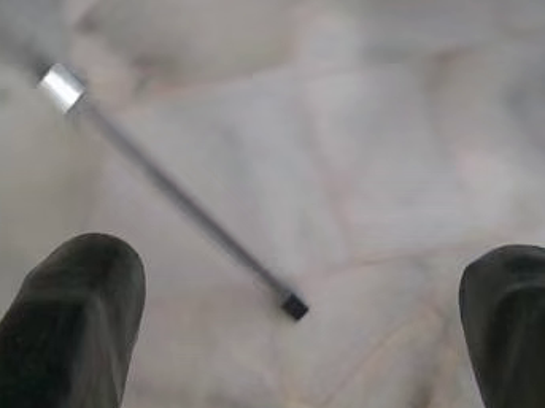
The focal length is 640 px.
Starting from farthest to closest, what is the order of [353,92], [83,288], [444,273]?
[353,92], [444,273], [83,288]

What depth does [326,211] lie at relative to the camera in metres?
0.773

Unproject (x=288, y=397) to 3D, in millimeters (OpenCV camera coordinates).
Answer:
(18, 216, 701)

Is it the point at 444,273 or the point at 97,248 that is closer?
the point at 97,248

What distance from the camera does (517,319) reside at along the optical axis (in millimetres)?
84

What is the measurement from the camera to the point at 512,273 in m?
0.091

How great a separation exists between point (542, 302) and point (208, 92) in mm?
801

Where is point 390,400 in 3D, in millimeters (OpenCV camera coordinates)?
(126, 211, 673)

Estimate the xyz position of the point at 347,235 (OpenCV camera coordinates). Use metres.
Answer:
(0.088, 0.038, 0.754)

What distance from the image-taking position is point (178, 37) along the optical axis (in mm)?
890

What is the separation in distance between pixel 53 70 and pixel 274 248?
35.9 cm

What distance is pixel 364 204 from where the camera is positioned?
0.768 metres

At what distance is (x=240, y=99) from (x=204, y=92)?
0.169ft

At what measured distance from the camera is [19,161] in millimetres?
871

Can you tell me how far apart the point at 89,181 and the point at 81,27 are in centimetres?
24.1

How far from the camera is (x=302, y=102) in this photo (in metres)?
0.834

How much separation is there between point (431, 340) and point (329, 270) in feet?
0.452

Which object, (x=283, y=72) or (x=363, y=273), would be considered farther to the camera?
(x=283, y=72)

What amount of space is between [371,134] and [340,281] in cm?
19.6

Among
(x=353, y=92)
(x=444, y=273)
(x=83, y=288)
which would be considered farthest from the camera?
(x=353, y=92)

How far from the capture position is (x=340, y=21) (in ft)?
2.824

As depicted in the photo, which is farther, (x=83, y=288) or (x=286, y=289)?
(x=286, y=289)

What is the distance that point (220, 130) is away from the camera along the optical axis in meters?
0.838
